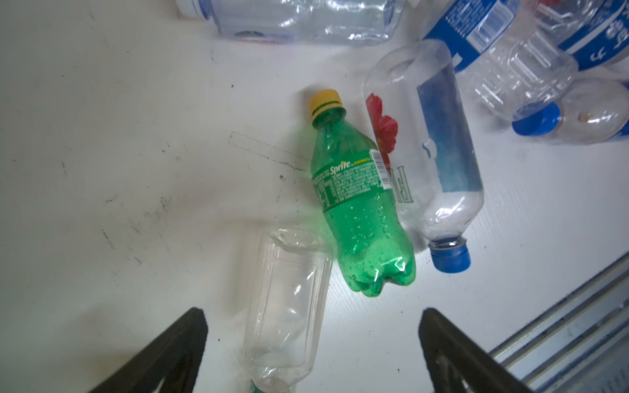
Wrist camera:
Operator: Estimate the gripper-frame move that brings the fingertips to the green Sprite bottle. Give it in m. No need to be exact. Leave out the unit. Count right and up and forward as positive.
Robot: (0.03, 0.01, 0.08)
